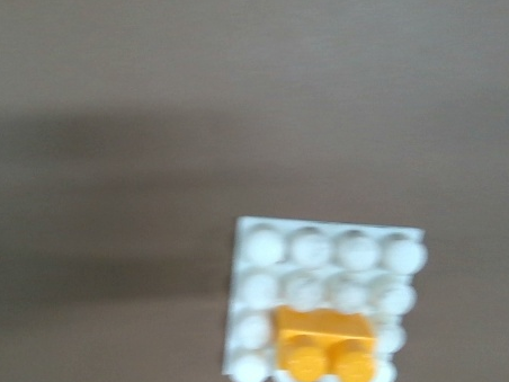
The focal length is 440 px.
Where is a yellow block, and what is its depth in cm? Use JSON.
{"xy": [322, 341], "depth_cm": 28.6}
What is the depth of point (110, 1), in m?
0.255
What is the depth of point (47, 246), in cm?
30.3
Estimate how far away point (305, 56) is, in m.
0.268
